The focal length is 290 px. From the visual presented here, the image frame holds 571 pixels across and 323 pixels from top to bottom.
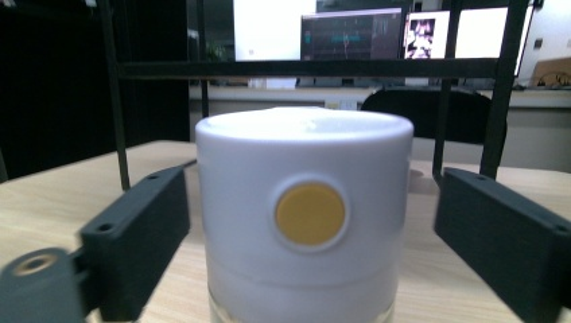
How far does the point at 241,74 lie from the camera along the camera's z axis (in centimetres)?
31.9

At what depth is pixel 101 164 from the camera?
0.518 m

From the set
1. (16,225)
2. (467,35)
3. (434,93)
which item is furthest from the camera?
(467,35)

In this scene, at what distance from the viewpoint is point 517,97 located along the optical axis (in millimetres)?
1314

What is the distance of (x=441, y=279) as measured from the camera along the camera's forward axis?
0.655ft

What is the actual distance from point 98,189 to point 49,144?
1.195 m

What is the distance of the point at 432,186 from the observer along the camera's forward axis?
393 mm

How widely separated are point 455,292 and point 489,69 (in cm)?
14.5

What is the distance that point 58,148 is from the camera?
1322mm

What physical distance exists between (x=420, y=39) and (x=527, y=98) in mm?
646

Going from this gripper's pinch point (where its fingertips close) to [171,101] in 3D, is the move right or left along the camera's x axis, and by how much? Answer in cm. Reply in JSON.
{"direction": "left", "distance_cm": 58.9}

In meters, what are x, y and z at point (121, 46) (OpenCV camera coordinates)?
(-0.842, -0.593, 1.502)

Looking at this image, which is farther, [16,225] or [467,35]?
[467,35]

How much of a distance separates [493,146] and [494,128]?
0.45 inches

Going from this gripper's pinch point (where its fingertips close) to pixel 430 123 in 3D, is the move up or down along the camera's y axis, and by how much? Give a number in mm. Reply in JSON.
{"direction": "up", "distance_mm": 125}

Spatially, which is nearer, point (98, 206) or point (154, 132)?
point (98, 206)

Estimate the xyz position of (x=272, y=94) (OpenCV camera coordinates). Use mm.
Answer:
(-70, -376, 1662)

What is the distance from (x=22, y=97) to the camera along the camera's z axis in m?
1.172

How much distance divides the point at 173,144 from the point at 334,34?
4.869 feet

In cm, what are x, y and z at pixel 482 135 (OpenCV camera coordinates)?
(56.9, -7.5, 83.7)

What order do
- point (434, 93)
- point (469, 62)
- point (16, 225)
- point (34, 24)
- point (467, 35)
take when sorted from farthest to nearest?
point (467, 35)
point (34, 24)
point (434, 93)
point (16, 225)
point (469, 62)

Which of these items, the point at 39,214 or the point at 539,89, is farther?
the point at 539,89

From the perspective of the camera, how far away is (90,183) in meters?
0.415

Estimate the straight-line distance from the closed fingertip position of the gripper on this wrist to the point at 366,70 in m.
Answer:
0.177

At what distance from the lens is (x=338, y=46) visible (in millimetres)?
1839

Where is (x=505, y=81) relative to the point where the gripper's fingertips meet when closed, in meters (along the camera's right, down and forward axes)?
(0.127, -0.056, 0.066)

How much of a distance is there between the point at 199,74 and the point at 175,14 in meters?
1.628
